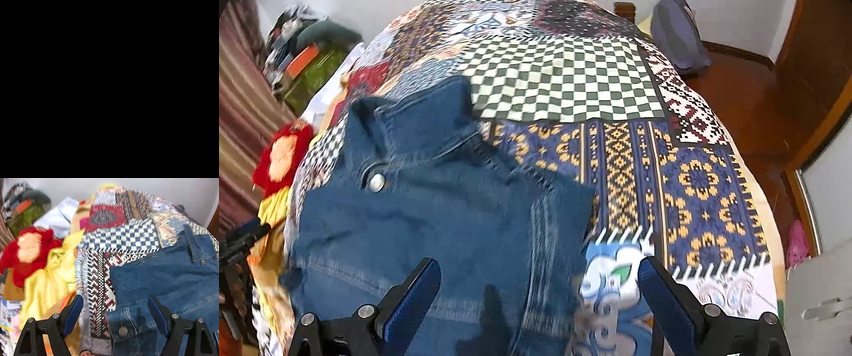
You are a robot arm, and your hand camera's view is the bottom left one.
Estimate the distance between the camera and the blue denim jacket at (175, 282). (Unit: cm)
18.2 centimeters
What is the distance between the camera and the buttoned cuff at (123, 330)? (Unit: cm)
14.1 centimeters
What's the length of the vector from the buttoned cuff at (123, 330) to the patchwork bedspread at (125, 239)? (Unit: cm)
22.9 centimeters
